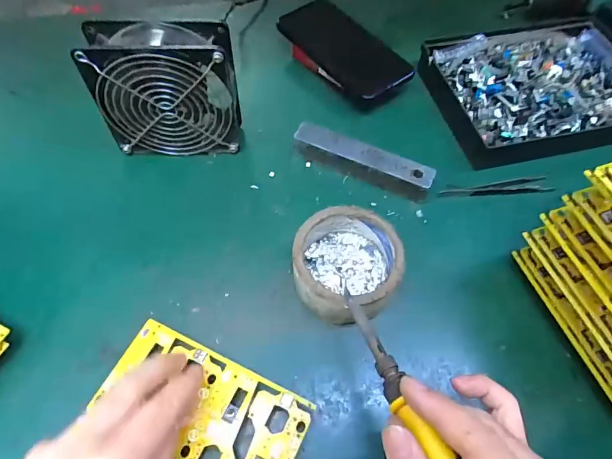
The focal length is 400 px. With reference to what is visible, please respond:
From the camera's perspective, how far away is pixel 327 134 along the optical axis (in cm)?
39.6

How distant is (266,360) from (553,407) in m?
0.220

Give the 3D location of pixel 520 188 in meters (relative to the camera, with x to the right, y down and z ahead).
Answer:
(0.212, -0.040, 0.399)

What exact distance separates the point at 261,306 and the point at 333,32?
0.317 metres

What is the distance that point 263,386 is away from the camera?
286 millimetres

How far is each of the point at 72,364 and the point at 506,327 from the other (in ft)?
1.119

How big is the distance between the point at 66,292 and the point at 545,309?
0.389 m

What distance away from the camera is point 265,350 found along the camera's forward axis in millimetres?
314

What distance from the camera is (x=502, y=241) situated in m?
0.377

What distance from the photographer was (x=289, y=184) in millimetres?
397

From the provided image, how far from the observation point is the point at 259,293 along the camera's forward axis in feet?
1.103

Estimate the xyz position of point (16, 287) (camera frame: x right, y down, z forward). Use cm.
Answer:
(-23.4, 4.7, 32.7)

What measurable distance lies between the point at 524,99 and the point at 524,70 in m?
0.040

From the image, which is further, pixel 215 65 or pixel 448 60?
pixel 448 60

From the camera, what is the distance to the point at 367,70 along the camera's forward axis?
1.455ft

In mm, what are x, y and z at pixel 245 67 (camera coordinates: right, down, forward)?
(-74, -196, 490)

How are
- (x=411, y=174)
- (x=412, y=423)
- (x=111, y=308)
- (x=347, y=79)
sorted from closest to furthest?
(x=412, y=423)
(x=111, y=308)
(x=411, y=174)
(x=347, y=79)

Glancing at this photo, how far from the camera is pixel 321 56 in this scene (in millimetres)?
464

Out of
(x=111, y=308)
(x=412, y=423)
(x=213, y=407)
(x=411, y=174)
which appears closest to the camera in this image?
(x=412, y=423)

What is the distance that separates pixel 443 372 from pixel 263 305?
150mm

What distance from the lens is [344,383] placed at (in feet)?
0.990

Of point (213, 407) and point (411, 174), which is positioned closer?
point (213, 407)
